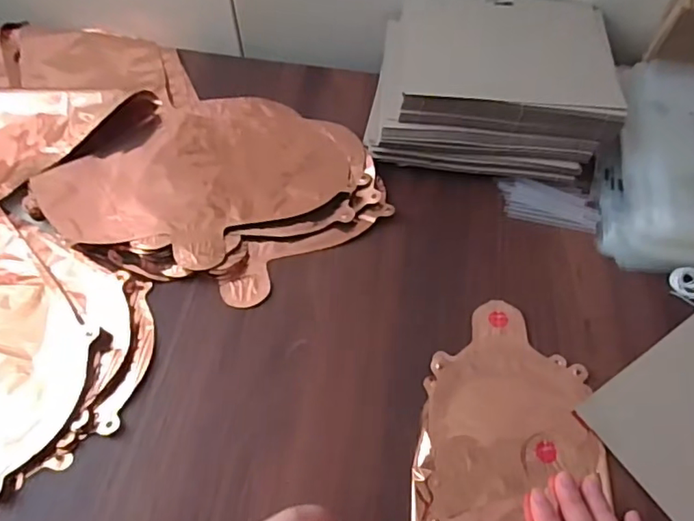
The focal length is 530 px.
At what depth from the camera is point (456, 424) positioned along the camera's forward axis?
14.04 inches

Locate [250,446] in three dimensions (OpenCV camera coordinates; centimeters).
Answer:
(-6.4, 12.6, 35.7)

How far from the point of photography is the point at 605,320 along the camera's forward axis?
413mm

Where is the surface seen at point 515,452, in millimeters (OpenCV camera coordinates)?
(117, 133, 346)

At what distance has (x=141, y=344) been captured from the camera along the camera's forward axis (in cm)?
40.6

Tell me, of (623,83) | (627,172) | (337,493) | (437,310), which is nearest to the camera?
(337,493)

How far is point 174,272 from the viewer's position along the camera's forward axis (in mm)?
442

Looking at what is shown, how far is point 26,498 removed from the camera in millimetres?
342

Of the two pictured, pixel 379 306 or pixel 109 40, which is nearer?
pixel 379 306

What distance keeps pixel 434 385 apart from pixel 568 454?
0.343 feet

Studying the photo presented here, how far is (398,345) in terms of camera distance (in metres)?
0.403

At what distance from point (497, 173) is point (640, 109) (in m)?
0.148

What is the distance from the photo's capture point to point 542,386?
37.7 centimetres

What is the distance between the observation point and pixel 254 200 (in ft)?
1.584

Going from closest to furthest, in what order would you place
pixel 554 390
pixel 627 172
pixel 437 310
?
pixel 554 390 < pixel 437 310 < pixel 627 172

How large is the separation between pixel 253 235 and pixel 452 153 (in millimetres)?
194

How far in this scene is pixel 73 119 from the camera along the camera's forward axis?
530mm

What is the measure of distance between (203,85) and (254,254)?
9.06 inches

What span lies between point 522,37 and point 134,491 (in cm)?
50.7

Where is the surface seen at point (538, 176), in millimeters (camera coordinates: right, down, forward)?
(180, -77, 495)

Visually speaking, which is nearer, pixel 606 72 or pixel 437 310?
pixel 437 310

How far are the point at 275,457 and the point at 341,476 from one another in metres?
0.046

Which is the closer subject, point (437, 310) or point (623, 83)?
point (437, 310)
